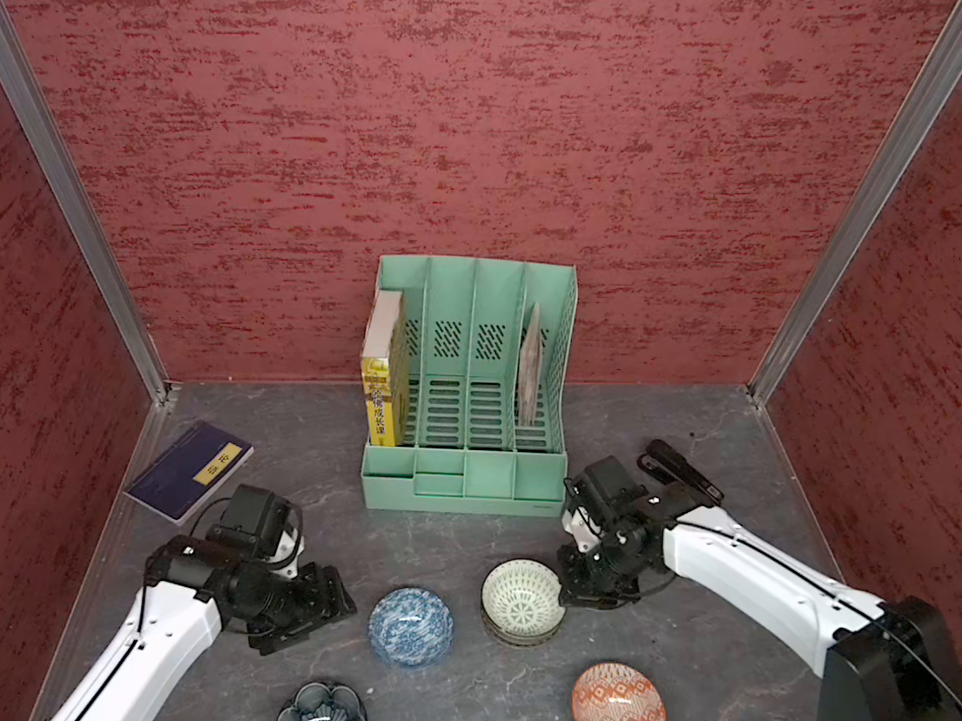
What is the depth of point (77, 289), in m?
0.995
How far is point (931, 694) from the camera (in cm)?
46.8
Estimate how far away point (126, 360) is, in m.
1.168
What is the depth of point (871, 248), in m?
0.970
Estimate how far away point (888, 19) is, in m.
0.788
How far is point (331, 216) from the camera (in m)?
0.985
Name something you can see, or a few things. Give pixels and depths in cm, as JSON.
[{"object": "navy blue notebook", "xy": [184, 473], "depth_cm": 109.2}, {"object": "pink thin book", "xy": [531, 347], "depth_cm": 103.0}, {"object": "yellow book", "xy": [384, 352], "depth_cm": 90.2}, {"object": "orange patterned bowl", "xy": [620, 711], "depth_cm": 84.0}, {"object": "green desk file organizer", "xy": [487, 341], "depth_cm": 118.2}]
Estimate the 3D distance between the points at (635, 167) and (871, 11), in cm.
31.4
